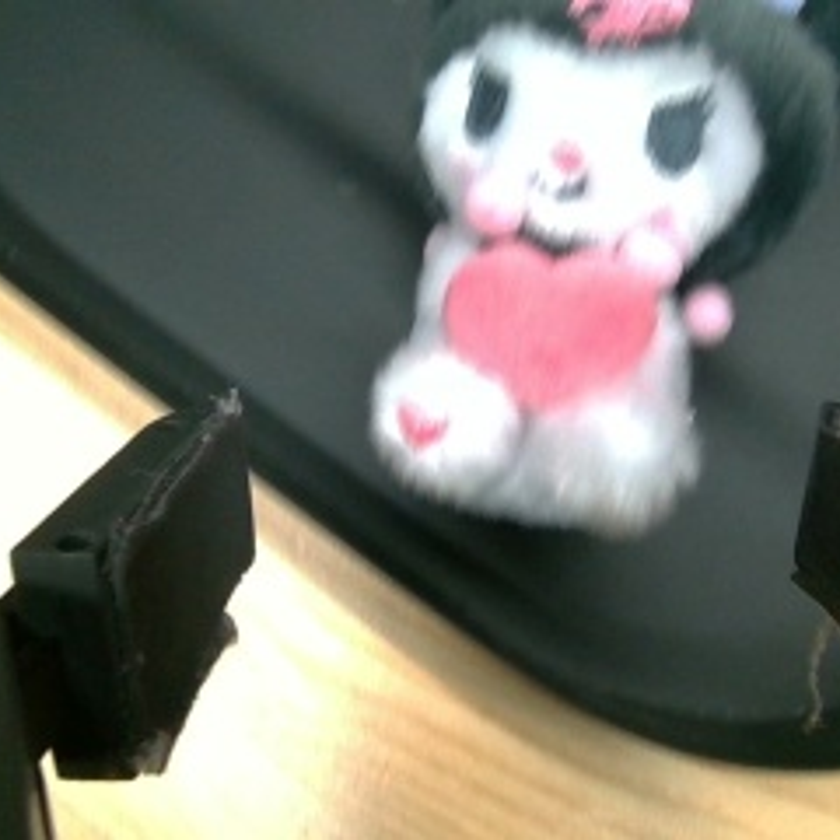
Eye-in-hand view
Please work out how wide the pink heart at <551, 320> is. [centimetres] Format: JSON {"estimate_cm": 3.0}
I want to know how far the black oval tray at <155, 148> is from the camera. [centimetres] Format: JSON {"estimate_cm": 16.9}
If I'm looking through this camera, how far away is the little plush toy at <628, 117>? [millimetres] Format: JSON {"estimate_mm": 119}
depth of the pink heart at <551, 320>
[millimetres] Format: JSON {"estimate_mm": 114}
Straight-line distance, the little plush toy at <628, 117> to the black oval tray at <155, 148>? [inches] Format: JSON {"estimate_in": 4.3}
